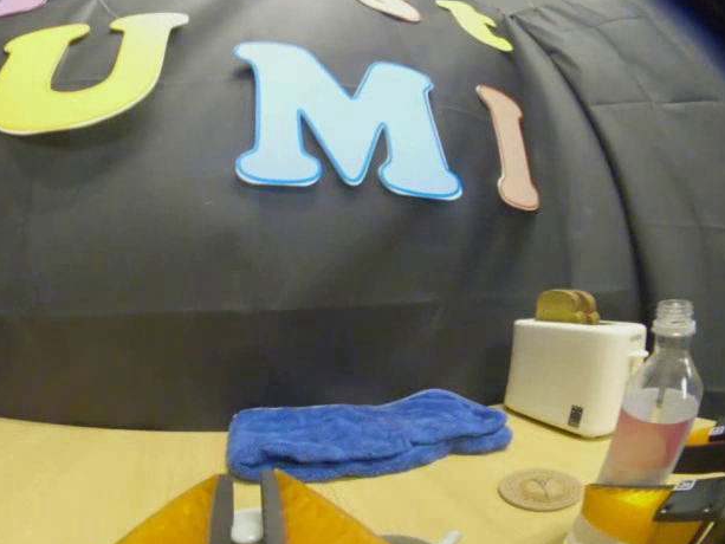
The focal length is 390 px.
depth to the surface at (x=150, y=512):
20.8 cm
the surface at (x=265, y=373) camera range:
46.4 cm
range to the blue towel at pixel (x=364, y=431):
39.9 cm
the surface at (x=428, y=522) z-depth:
25.0 cm
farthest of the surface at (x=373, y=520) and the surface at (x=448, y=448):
the surface at (x=448, y=448)
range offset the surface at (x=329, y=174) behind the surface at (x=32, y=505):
37.9 cm
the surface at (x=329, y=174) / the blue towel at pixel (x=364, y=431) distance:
39.2 cm
